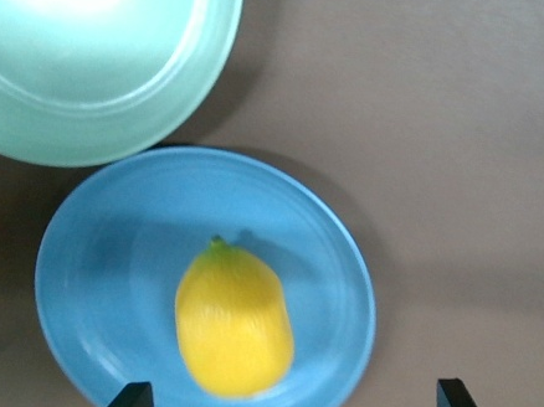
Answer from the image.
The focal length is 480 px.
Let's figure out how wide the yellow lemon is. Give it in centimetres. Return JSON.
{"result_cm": 5.6}

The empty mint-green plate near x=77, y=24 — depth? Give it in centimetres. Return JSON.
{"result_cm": 24.7}

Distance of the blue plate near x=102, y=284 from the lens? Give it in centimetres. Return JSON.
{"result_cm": 29.0}

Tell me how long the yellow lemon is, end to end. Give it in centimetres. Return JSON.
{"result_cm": 8.6}

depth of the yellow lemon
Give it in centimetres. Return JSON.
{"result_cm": 23.3}

